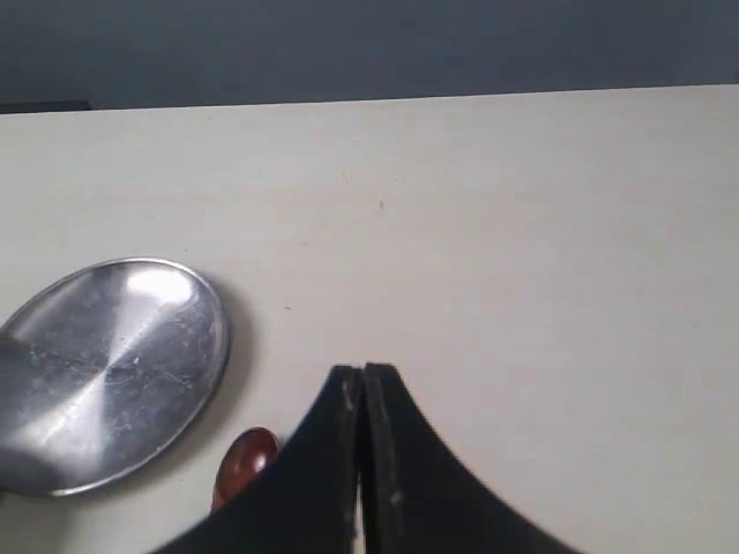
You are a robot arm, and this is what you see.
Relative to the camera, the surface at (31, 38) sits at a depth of 83 cm.
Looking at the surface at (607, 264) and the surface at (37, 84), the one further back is the surface at (37, 84).
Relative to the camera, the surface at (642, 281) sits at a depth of 45 cm.
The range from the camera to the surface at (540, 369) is 41 cm.
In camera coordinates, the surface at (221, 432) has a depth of 40 cm.
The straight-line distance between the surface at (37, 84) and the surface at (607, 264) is 87 cm.
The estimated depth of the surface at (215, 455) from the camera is 39 cm.
